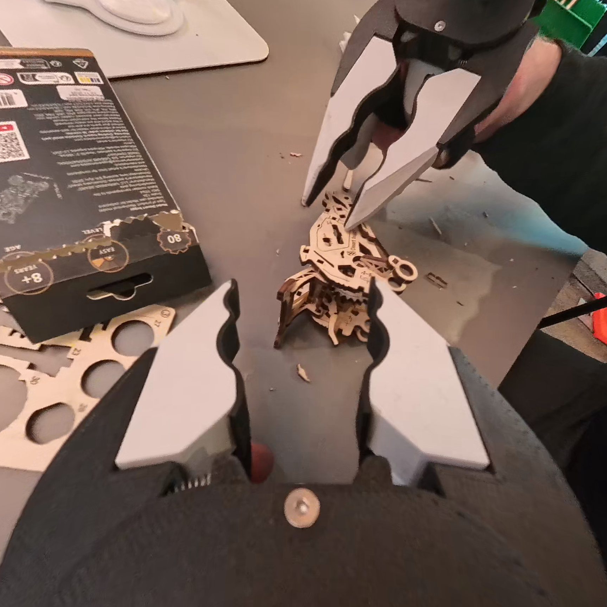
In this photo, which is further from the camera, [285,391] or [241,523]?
[285,391]

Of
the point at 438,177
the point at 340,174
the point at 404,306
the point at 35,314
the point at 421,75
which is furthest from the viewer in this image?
the point at 438,177

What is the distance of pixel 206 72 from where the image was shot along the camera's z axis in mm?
279

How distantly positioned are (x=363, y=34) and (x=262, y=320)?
0.18 metres

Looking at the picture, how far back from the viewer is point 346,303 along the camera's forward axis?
0.18 meters

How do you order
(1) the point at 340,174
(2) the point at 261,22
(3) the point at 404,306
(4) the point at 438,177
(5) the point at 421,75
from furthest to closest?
1. (2) the point at 261,22
2. (4) the point at 438,177
3. (1) the point at 340,174
4. (5) the point at 421,75
5. (3) the point at 404,306

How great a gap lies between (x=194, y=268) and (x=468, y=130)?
179mm

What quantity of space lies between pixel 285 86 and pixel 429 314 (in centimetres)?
27.9

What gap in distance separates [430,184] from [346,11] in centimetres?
33.5

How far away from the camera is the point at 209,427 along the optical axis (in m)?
0.07

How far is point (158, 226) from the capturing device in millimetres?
163

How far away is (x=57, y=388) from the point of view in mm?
139

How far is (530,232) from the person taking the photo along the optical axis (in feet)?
1.08

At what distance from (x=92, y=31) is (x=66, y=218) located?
22.2 centimetres

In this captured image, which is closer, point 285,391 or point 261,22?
point 285,391

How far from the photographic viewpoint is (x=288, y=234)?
0.742 ft

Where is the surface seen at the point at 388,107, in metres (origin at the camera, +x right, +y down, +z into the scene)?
(0.057, -0.131, 0.194)

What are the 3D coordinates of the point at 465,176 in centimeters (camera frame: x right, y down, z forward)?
(19.0, -14.9, 33.8)

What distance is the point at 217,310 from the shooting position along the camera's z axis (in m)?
0.11

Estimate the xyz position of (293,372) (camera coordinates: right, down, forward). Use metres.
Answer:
(-0.006, 0.044, 0.181)

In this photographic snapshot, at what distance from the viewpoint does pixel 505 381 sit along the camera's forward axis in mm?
257

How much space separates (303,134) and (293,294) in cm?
20.5
